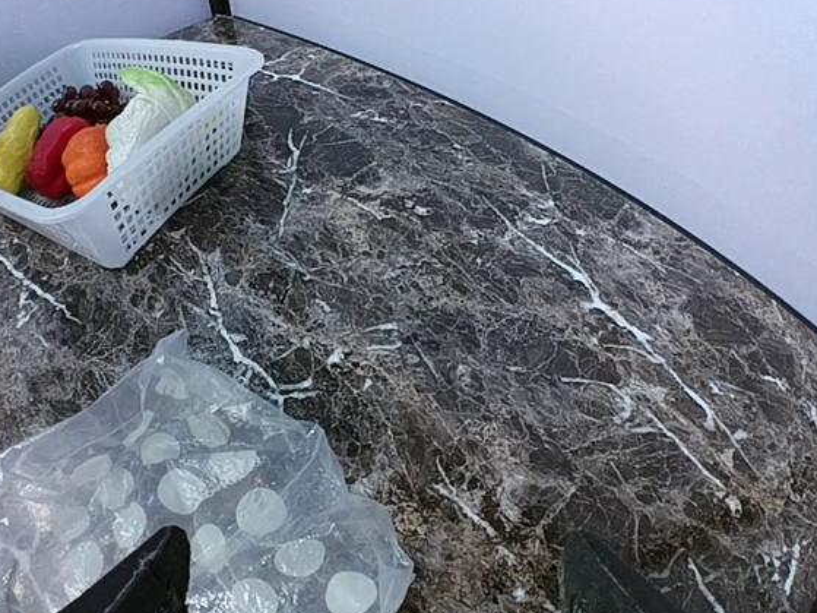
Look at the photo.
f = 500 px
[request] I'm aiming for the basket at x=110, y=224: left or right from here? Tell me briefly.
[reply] Should be left.
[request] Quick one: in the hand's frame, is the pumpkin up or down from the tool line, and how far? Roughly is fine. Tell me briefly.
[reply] I'd say 4cm up.
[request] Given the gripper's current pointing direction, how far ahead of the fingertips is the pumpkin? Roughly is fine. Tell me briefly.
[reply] Roughly 34cm ahead of the tips.
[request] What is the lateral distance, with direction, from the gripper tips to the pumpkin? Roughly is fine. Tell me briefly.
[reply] 26cm to the left to line up with the pumpkin.
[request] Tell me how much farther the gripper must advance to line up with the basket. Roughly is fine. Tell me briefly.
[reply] Still 28cm.
